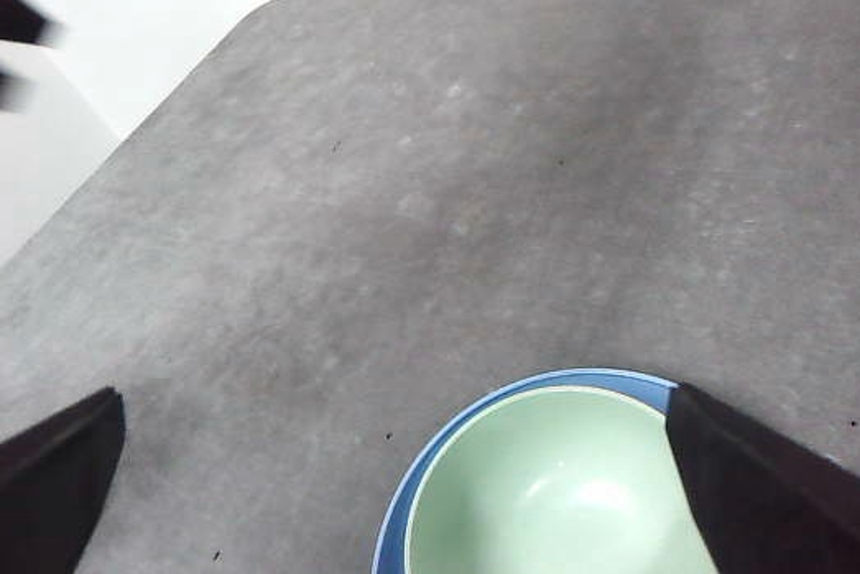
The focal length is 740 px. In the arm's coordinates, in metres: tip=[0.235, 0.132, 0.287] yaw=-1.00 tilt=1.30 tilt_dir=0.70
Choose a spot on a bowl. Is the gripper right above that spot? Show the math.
Bowl: pixel (563, 513)
Where the gripper would land: below the picture
Error right in the picture ≈ -0.028 m
Error up in the picture ≈ 0.125 m
Picture right, in the arm's axes = (cos(yaw), sin(yaw)) = (cos(-1.00), sin(-1.00)) = (0.540, -0.841)
Picture up, in the arm's axes = (-sin(yaw), cos(yaw)) = (0.841, 0.540)
Move = error right × picture right + error up × picture up = -0.028 × (0.540, -0.841) + 0.125 × (0.841, 0.540) = (0.090, 0.091) m
Goal = tip + move = (0.235, 0.132) + (0.090, 0.091) = (0.325, 0.223) m
Distance to move = √(0.090² + 0.091²) = 0.128 m
Lined up (within 0.02 m)? 0.128 ≥ 0.02, so no
